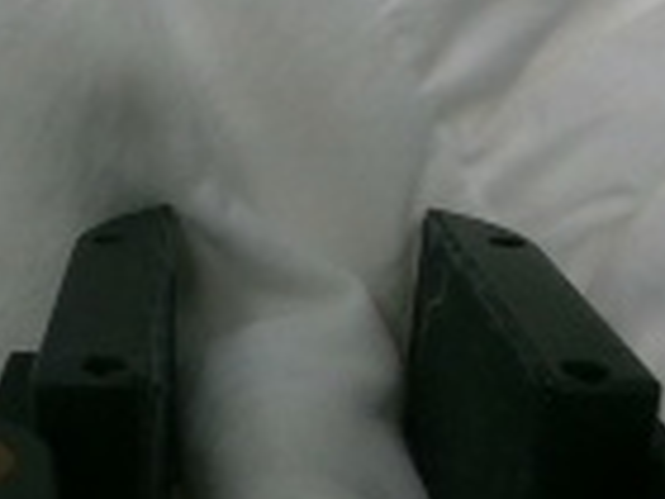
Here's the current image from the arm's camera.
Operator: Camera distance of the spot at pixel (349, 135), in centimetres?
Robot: Around 12.9 centimetres.
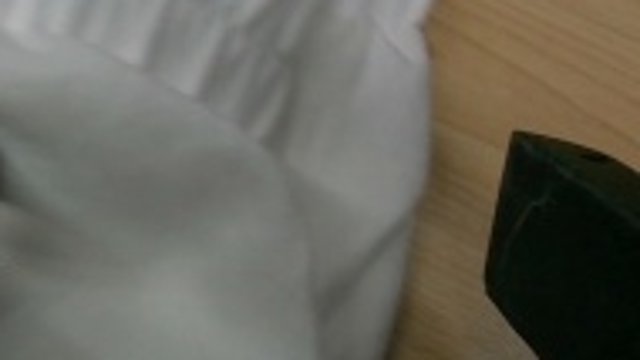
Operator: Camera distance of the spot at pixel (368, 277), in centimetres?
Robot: Around 10.4 centimetres.
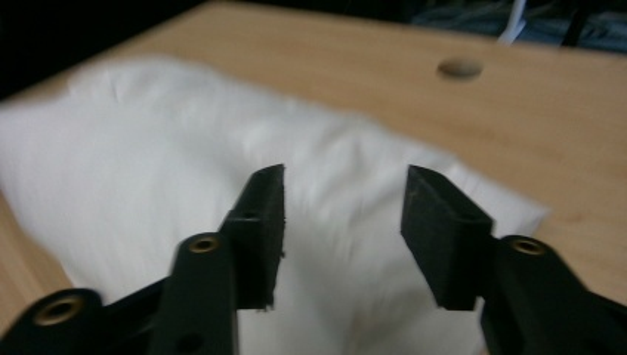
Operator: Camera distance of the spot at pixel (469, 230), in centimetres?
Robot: Around 6.8 centimetres.
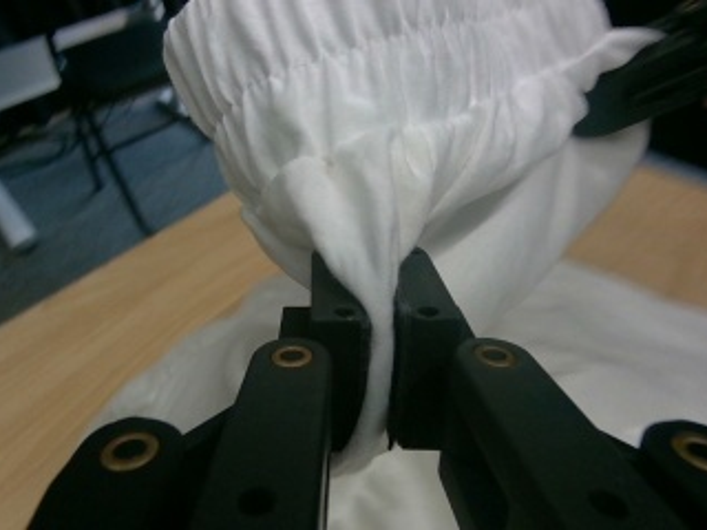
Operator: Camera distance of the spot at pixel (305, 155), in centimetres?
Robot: Around 9.7 centimetres.
